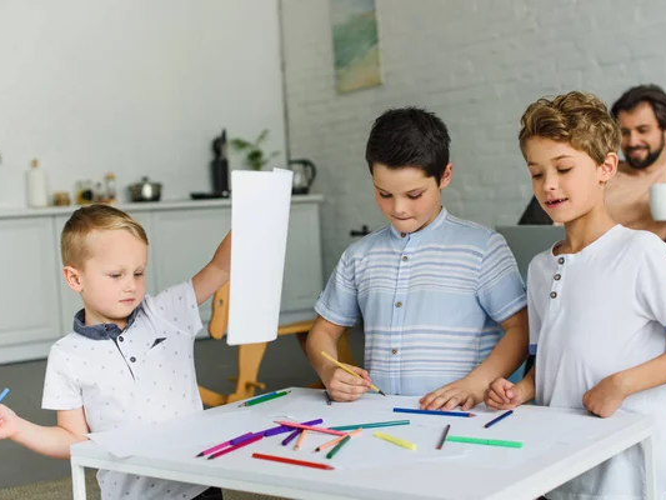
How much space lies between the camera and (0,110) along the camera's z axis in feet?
19.2

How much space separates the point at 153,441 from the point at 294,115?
582 cm

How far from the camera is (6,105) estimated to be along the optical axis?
586cm

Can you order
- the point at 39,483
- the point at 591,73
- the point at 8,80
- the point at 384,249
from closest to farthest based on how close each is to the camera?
the point at 384,249, the point at 39,483, the point at 591,73, the point at 8,80

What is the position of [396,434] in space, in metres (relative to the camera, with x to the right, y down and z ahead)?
(0.09, 0.26, 1.29)

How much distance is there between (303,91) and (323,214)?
0.95 m

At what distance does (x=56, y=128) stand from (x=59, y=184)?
373 mm

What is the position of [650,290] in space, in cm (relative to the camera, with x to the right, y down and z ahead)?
(51, 7, 147)

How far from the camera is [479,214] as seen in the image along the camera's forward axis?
5480 millimetres

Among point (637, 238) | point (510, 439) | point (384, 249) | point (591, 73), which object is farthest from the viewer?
point (591, 73)

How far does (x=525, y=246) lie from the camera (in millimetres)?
2860

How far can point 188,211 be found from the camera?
6059 millimetres

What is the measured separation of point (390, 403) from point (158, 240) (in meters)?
4.59

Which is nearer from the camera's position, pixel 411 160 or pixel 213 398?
pixel 411 160

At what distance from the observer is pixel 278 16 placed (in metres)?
7.08

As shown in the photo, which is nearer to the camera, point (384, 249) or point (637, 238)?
point (637, 238)

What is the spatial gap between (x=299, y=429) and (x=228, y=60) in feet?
19.0

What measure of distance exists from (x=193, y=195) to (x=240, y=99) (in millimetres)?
1042

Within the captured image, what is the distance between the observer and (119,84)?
6343mm

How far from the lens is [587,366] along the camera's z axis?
153 centimetres

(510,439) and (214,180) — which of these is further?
(214,180)

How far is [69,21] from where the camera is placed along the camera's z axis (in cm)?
611

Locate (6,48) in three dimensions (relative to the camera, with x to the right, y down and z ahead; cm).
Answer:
(-209, -130, 585)
